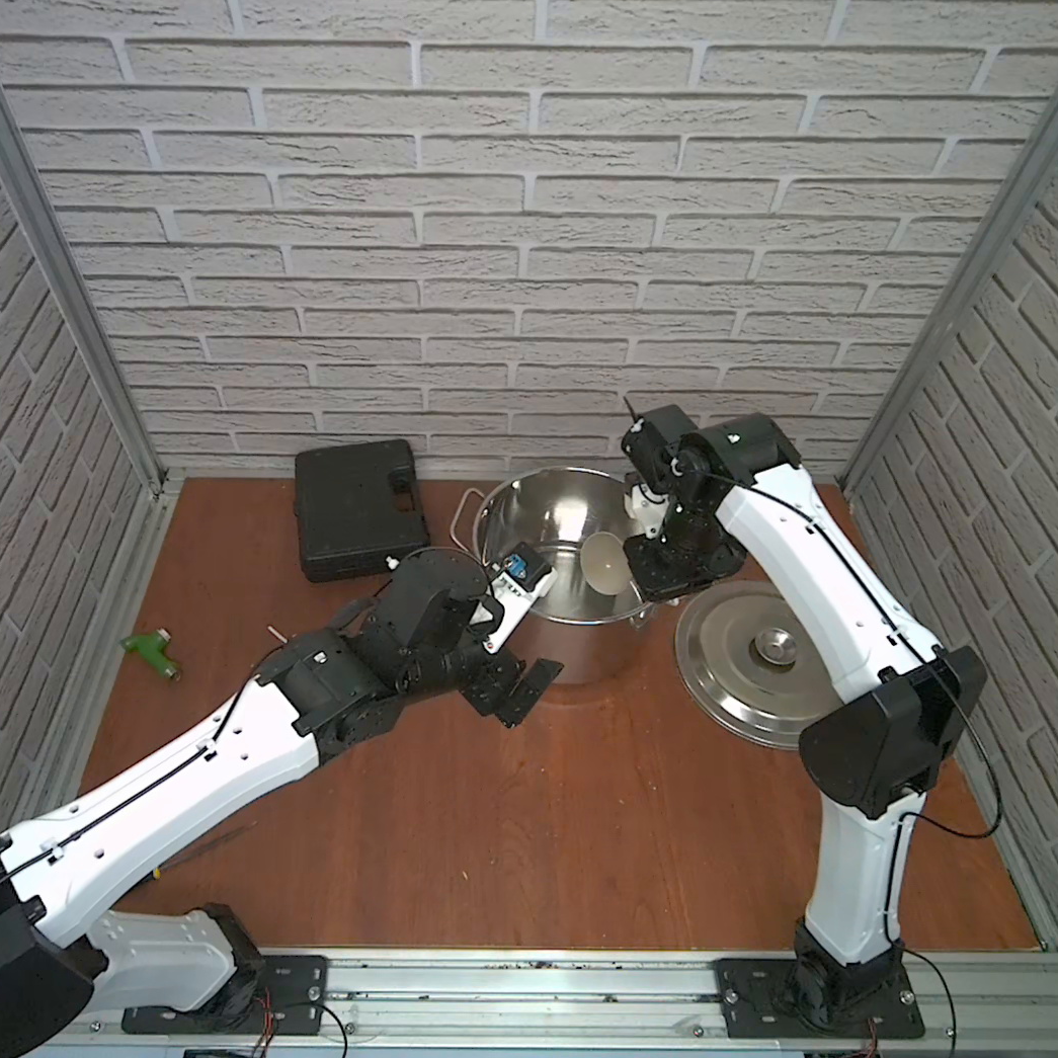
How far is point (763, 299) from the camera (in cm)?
101.6
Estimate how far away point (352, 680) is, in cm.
50.6
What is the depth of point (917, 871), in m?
0.844
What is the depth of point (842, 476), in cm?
126.0
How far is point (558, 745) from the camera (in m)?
0.939
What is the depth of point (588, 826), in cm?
86.7
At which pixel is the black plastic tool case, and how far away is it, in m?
(343, 494), 1.149 m
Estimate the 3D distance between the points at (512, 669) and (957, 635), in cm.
74.9
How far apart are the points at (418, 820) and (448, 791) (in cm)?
5.0
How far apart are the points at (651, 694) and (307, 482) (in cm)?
61.8
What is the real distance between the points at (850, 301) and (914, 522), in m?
0.351
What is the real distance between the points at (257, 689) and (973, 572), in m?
0.955
